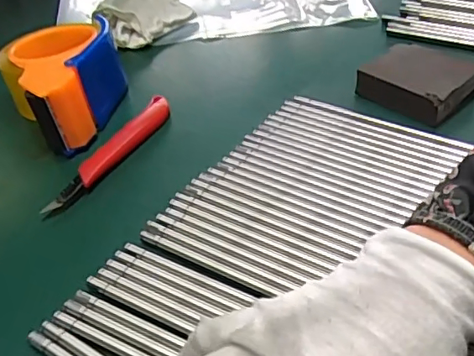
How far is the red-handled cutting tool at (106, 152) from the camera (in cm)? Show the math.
Edges: (43, 216), (168, 101)
Real span across the line of sight: about 13.5 cm
Span in pixels = sqrt((168 - 43)^2 + (216 - 101)^2) = 170 px
Focal length: about 540 px
Distance from the camera = focal length * real span / span in pixels = 540 * 13.5 / 170 = 42.9 cm
